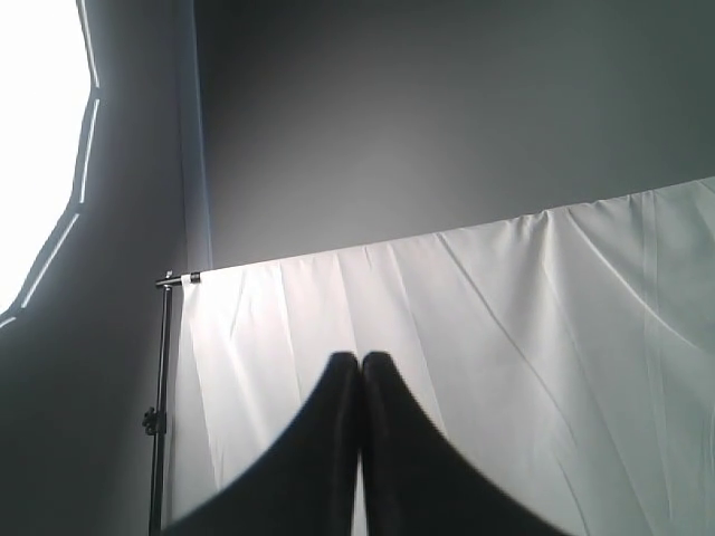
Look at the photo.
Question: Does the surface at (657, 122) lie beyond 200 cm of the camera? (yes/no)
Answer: no

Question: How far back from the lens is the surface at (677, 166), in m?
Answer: 1.189

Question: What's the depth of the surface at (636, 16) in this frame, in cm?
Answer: 138.4

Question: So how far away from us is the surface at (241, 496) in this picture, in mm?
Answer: 66

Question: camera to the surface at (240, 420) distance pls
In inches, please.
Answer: 40.3

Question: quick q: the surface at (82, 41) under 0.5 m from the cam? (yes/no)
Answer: no

